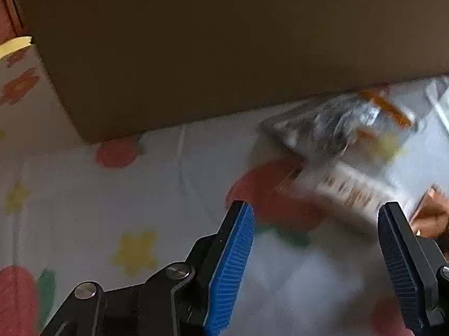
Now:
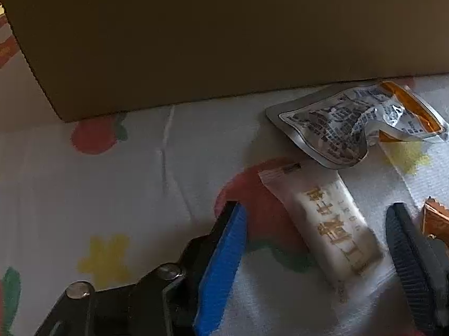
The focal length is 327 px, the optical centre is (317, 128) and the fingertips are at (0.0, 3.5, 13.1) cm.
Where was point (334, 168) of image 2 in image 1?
[322, 163]
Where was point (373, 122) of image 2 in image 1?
[351, 123]
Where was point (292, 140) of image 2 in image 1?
[285, 143]
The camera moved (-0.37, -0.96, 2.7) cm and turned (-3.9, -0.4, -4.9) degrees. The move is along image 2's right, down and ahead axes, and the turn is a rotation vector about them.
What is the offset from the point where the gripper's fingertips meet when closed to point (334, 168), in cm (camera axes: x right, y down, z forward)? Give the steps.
Match in image 1: (322, 163)
Lens distortion: small
With the camera's turn undone = (322, 163) rotated by (3.9, 0.4, 4.9) degrees = (322, 141)
Disparity in y = 141 - 168 = -27 px
Pixels from centre = 141 - 128 = 13 px
Depth = (focal length * move down - pixels from centre * move ahead) / disparity = (327 * (-0.96) - 13 * 2.7) / (-27) = (-313.92 - 35.1) / (-27) = -349.02 / (-27) = 12.9 cm
Right of the camera = (x - centre x) * depth / focal length = (334 - 317) * 12.9 / 327 = 0.7 cm
Down from the camera = (y - centre y) * depth / focal length = (168 - 128) * 12.9 / 327 = 1.6 cm
From the fingertips = (right, down, depth) - fingertips = (0.7, 1.6, 12.9) - (0.0, 3.5, 13.1) = (0.7, -1.9, -0.2) cm
Would the fingertips close on that exact spot? no
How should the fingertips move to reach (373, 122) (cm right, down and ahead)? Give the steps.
Match in image 1: (351, 123)
Lens distortion: small
With the camera's turn undone = (351, 123) rotated by (3.9, 0.4, 4.9) degrees = (355, 104)
Disparity in x = 355 - 373 = -18 px
Pixels from centre = 355 - 317 = 38 px
Depth = (focal length * move right - pixels from centre * move ahead) / disparity = (327 * (-0.37) - 38 * 2.7) / (-18) = (-120.99 - 102.6) / (-18) = -223.59 / (-18) = 12.4 cm
Right of the camera = (x - centre x) * depth / focal length = (373 - 317) * 12.4 / 327 = 2.1 cm
Down from the camera = (y - centre y) * depth / focal length = (122 - 128) * 12.4 / 327 = -0.2 cm
From the fingertips = (right, down, depth) - fingertips = (2.1, -0.2, 12.4) - (0.0, 3.5, 13.1) = (2.1, -3.7, -0.7) cm
Would the fingertips close on that exact spot? no
